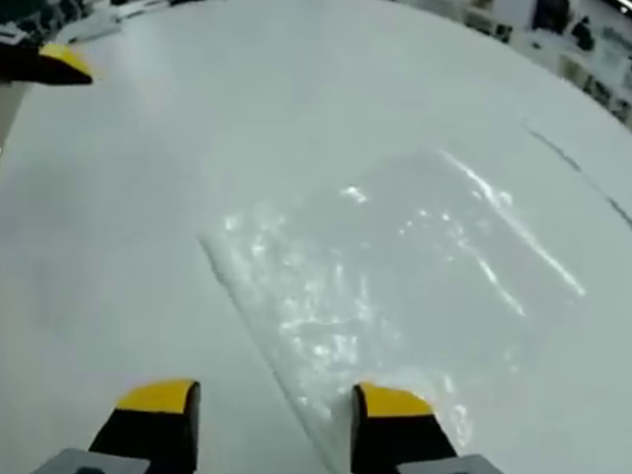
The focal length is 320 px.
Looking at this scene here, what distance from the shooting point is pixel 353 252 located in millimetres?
182

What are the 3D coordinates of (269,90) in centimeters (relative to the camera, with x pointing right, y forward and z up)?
(-4.5, 31.0, 15.4)

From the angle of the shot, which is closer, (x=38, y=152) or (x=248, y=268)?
(x=248, y=268)

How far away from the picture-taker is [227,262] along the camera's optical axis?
0.170 m

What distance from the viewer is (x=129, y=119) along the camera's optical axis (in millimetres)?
263

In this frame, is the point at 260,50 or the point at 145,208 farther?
the point at 260,50

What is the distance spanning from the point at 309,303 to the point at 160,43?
543mm

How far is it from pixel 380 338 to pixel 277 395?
2.22 inches

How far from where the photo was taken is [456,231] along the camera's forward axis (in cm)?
20.1

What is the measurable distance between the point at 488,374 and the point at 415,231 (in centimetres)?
9.8

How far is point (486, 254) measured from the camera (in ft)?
0.625

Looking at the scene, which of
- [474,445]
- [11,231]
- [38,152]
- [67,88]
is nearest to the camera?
[474,445]

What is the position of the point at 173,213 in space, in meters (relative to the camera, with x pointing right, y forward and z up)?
(-0.089, 0.189, 0.015)

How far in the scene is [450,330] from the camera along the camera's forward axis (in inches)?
6.11

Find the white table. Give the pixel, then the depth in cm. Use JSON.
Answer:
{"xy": [164, 129], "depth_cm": 25.1}

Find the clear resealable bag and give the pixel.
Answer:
(392,281)

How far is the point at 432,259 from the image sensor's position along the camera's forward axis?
185 millimetres

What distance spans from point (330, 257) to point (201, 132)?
0.160 metres

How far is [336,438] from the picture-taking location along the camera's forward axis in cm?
11.7
